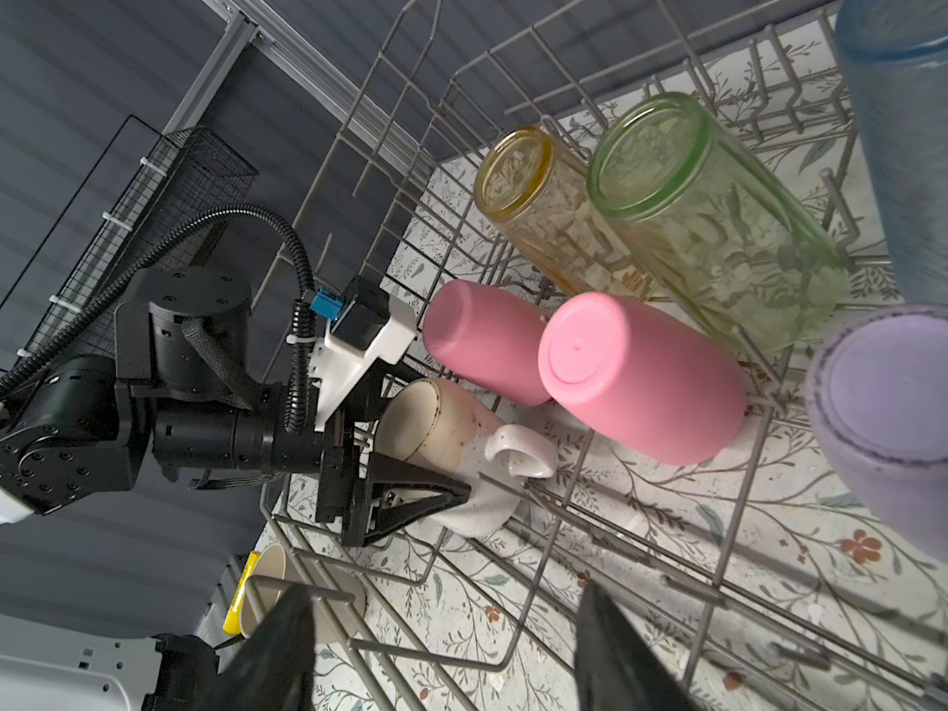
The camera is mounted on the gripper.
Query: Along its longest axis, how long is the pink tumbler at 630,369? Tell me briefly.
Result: 0.120 meters.
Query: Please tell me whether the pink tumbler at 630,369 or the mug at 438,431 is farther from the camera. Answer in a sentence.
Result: That's the mug.
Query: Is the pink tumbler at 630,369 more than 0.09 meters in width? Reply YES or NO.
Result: NO
